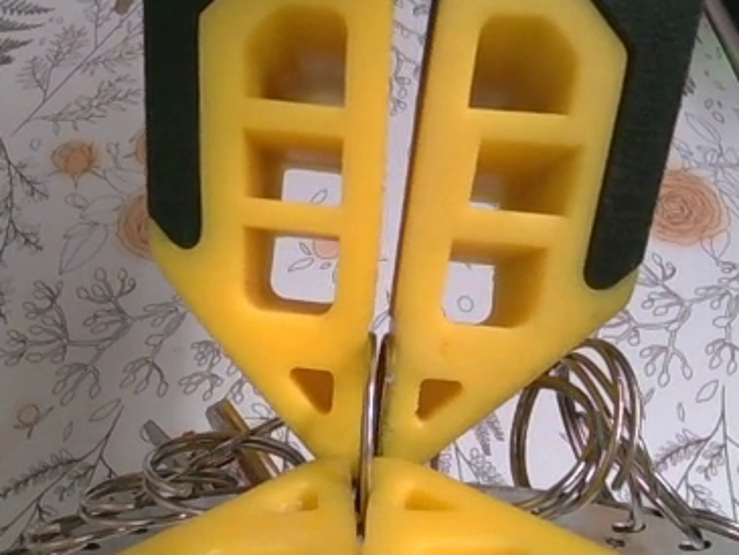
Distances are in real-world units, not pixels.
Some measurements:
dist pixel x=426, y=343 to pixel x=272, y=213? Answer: 0.022 m
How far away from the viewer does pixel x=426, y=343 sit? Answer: 0.090 m
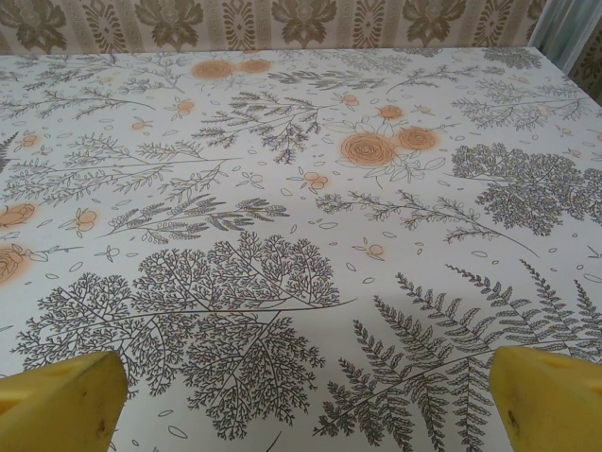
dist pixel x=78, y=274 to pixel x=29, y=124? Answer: 0.171 m
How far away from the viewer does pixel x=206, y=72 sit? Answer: 0.350 m
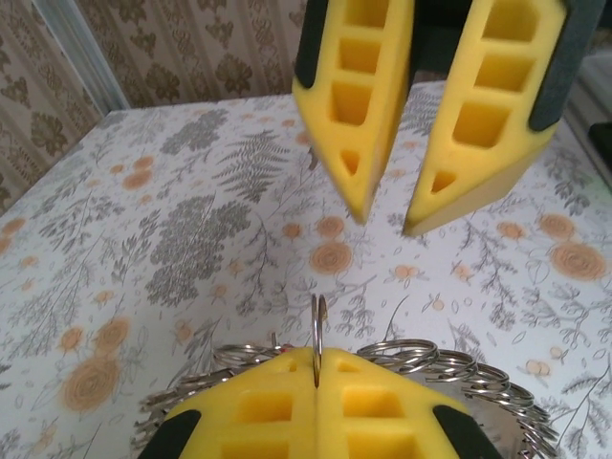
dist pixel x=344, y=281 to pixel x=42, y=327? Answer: 0.281 m
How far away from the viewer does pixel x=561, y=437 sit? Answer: 0.215 m
